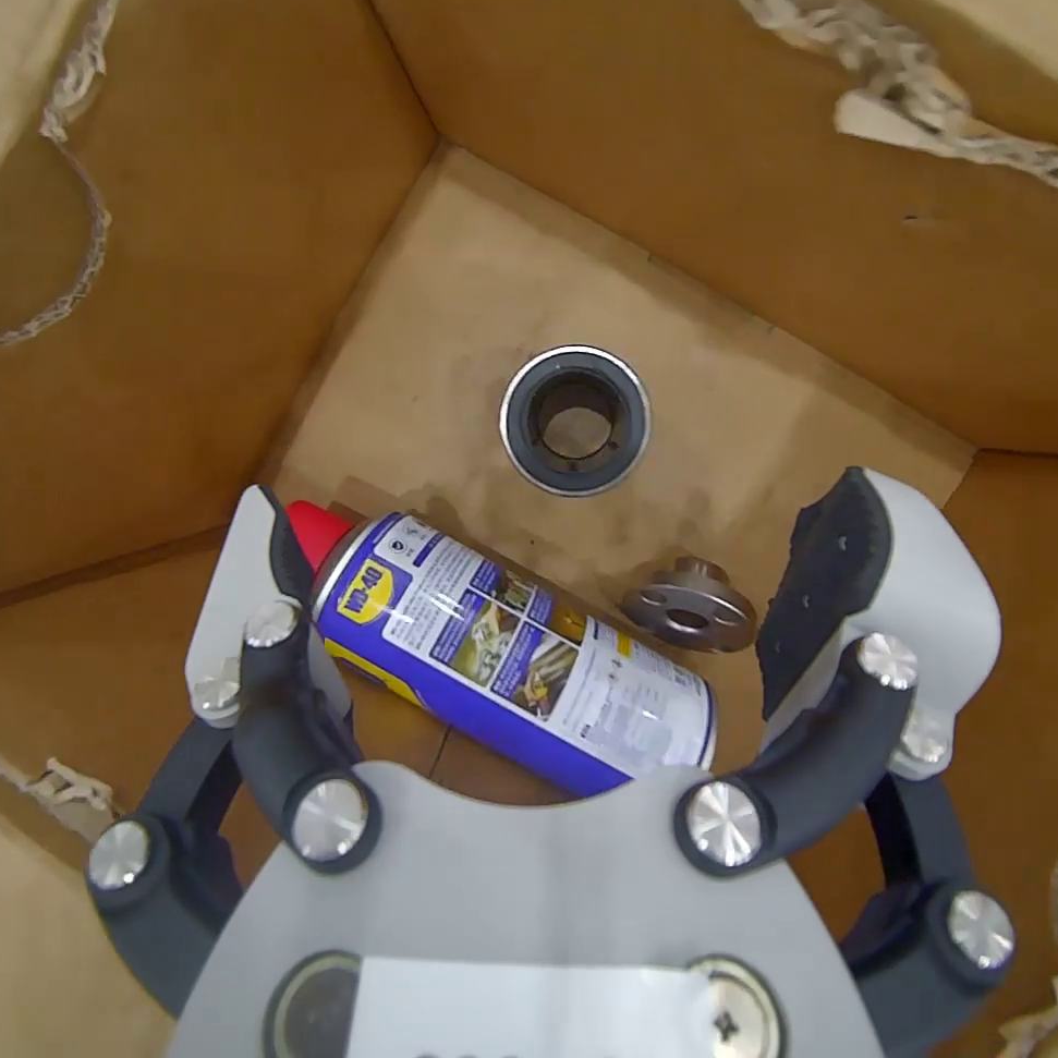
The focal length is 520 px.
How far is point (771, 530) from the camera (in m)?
0.24
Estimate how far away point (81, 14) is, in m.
0.09
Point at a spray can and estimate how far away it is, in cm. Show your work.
Location: (512, 664)
Edges: (447, 722), (532, 578)
Size in pixels = sqrt((532 - 447)^2 + (722 - 578)^2) = 167 px
Physical size ≈ 6.3 cm
Depth = focal length * physical size / size in pixels = 520 * 6.3 / 167 = 19.6 cm
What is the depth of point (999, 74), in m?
0.08
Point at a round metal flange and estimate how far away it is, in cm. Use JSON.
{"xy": [686, 604], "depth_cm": 21.2}
